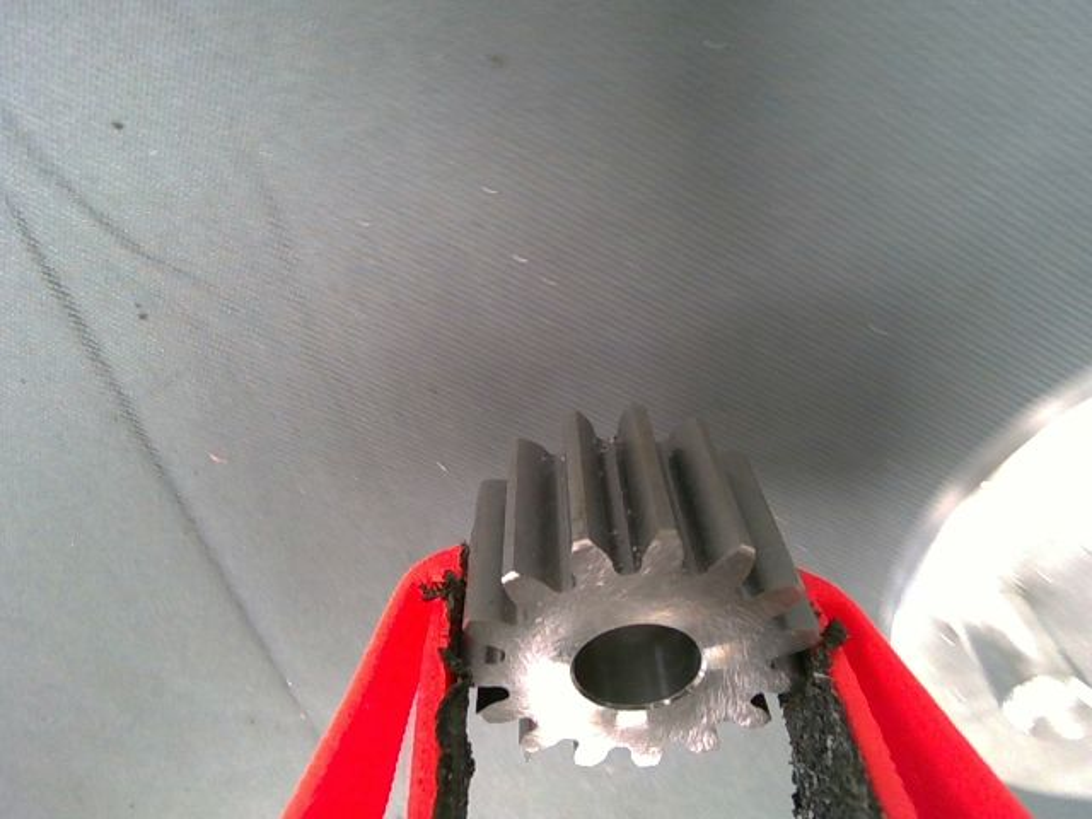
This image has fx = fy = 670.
How wide is the steel planetary gear at pixel (638, 609), so I know how far to open the claw?
Answer:
About 38 mm
